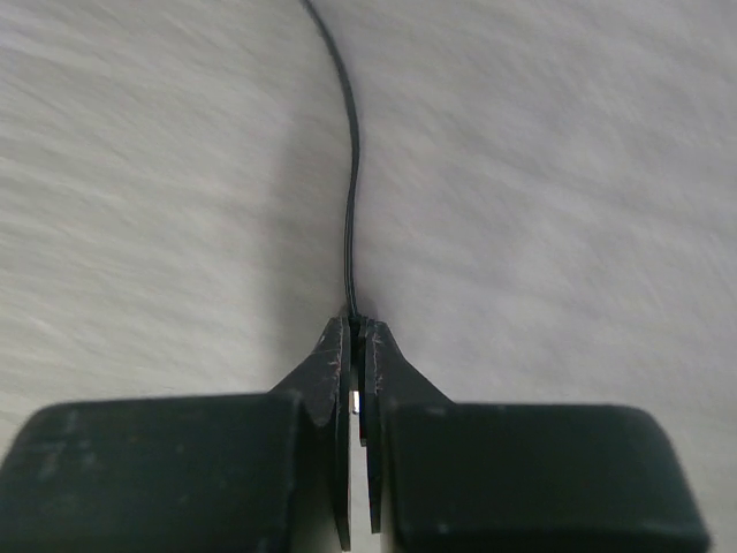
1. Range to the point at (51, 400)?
Looking through the camera, the point at (51, 400) is about 14.8 cm away.
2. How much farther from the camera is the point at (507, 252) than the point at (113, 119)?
The point at (507, 252) is farther from the camera than the point at (113, 119) by 2.5 cm.
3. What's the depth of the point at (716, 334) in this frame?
The point at (716, 334) appears at a camera distance of 17.2 cm.
